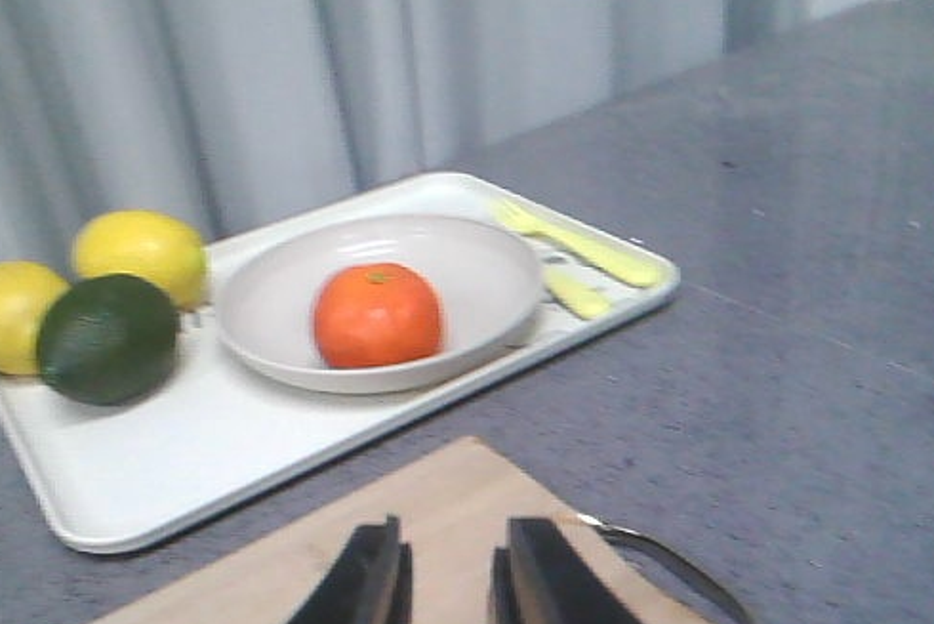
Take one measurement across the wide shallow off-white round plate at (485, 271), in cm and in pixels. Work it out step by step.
Actual size ≈ 19.3 cm
Edge pixels: (216, 304), (538, 304)
Size in the image = 538 − 216 = 322 px
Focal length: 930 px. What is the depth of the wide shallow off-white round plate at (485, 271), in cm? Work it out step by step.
Depth = focal length × actual size / size in the image = 930 × 19.3 / 322 = 55.7 cm
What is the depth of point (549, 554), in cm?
10.7
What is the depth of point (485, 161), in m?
0.799
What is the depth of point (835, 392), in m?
0.465
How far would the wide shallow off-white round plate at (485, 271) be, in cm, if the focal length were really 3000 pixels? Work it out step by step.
Depth = focal length × actual size / size in the image = 3000 × 19.3 / 322 = 179.8 cm
